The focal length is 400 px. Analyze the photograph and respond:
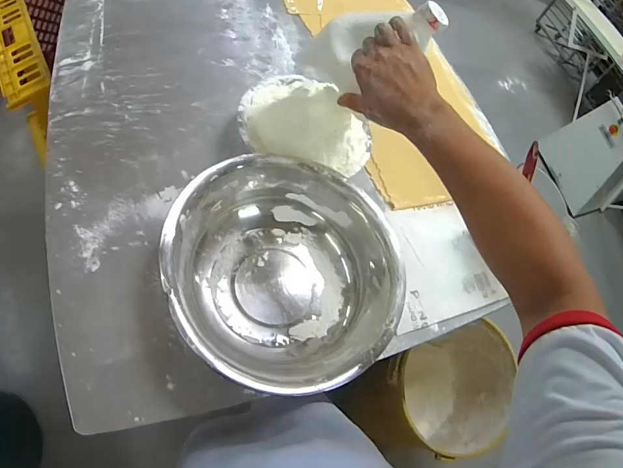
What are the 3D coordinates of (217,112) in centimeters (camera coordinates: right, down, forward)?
(-18.9, -24.4, 77.4)

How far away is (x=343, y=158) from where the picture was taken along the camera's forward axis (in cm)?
71.4

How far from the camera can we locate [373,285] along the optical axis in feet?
2.029

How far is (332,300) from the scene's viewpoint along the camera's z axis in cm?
66.6

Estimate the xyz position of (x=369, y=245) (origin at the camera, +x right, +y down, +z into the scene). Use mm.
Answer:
(93, 19, 643)

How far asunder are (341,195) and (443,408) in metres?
1.183

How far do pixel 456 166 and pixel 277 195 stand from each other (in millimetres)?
363

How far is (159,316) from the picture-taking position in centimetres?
58.3

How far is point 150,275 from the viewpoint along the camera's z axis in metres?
0.609

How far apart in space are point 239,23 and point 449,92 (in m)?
0.590

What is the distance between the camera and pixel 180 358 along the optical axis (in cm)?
56.8

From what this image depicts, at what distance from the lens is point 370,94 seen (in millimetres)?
441

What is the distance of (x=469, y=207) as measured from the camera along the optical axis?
15.23 inches

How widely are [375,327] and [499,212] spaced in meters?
0.283

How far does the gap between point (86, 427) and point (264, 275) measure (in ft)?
1.255

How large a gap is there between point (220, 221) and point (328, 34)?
33.0cm

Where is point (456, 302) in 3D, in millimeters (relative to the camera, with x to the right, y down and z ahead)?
(278, 133, 731)

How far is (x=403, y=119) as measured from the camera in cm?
42.9
